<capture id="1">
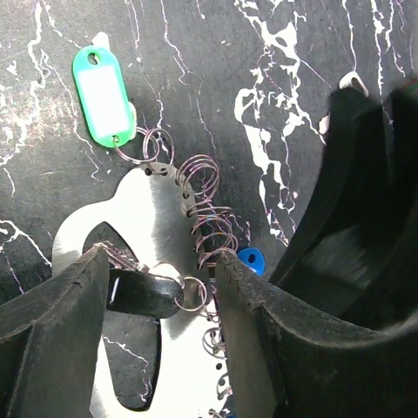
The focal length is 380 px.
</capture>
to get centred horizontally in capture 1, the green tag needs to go right.
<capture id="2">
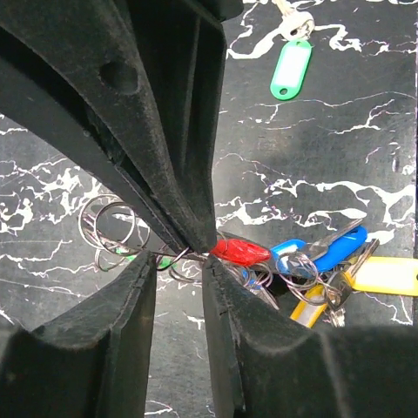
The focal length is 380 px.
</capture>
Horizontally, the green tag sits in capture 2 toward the right.
